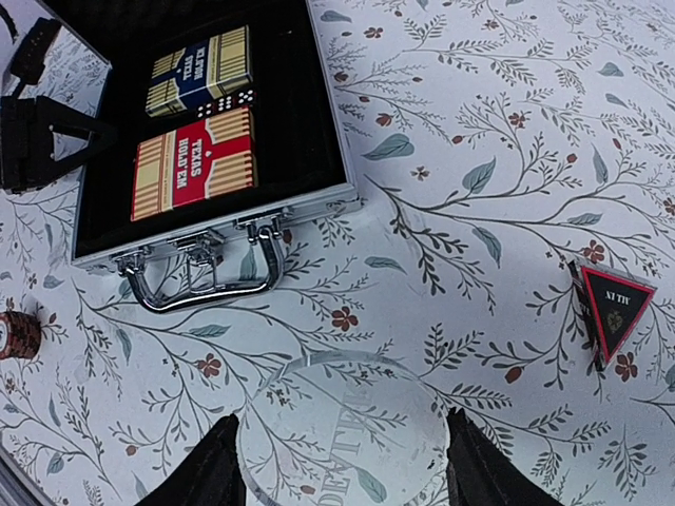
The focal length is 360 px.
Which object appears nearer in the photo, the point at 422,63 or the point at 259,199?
the point at 259,199

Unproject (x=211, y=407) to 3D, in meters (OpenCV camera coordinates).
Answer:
(-0.077, 0.094, 0.195)

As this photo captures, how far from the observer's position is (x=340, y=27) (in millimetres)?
276

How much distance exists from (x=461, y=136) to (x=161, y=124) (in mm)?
223

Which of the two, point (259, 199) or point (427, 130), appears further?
point (427, 130)

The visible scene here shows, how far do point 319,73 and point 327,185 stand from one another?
0.084 meters

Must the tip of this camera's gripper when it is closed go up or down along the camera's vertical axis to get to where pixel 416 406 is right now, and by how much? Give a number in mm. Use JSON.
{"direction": "down", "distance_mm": 32}

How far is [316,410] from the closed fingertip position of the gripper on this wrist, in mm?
101

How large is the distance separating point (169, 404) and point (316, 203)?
15.7 cm

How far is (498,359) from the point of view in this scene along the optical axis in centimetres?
18.1

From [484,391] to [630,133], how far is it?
22.8cm

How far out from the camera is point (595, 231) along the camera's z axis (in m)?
0.192

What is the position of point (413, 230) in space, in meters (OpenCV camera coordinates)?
(0.044, -0.012, 0.211)

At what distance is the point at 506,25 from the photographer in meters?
0.255

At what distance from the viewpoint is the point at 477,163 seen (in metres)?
0.218

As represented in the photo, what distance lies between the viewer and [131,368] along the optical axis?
0.687ft

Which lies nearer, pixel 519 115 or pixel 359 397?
pixel 359 397

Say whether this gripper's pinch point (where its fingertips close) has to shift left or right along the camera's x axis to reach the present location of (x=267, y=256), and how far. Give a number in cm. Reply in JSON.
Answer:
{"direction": "left", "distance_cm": 4.2}

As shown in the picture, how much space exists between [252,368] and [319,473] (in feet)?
0.238

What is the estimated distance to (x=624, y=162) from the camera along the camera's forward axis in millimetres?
202

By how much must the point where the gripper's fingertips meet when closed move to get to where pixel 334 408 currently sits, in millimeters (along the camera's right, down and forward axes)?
(-4, 35, 93)

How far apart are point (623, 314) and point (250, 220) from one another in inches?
8.89

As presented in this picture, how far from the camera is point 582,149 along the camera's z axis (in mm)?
210

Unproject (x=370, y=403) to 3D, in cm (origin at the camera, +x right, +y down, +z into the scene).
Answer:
(1.7, 8.3, 18.4)

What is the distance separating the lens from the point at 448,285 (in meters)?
0.198
